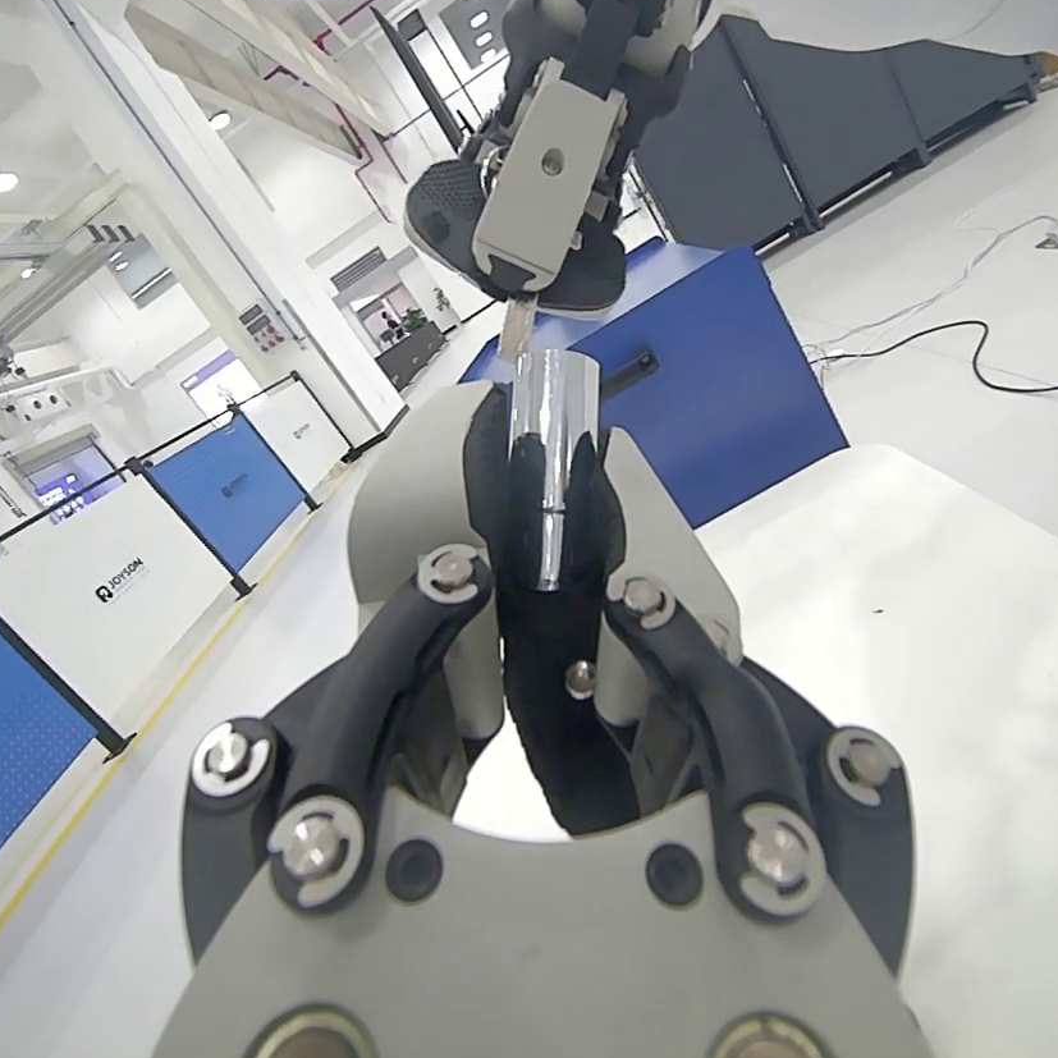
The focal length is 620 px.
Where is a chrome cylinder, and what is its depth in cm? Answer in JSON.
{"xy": [558, 386], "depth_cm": 12.8}
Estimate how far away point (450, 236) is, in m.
0.155
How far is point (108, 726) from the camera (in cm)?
293.6
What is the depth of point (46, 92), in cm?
465.2
